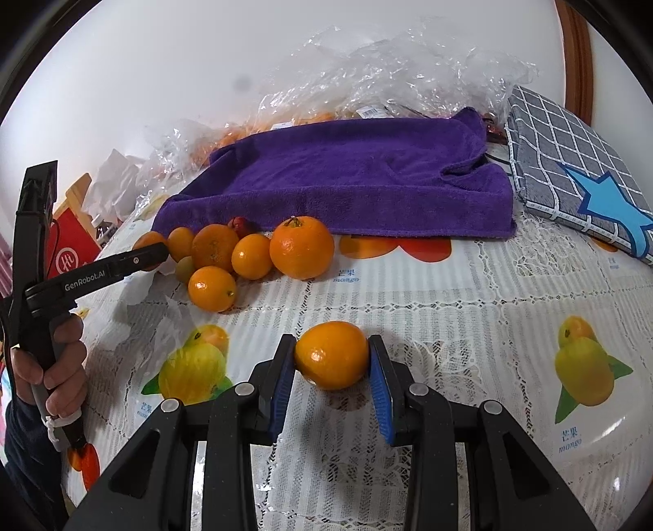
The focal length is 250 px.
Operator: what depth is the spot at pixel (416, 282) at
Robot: 15.3 cm
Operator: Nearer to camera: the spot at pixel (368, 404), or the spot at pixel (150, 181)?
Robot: the spot at pixel (368, 404)
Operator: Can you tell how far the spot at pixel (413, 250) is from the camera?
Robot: 17.0 cm
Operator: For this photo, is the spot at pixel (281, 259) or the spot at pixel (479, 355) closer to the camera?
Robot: the spot at pixel (479, 355)
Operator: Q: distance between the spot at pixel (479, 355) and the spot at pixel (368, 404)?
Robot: 6.4 cm
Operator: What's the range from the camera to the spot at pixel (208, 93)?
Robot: 40.9 cm
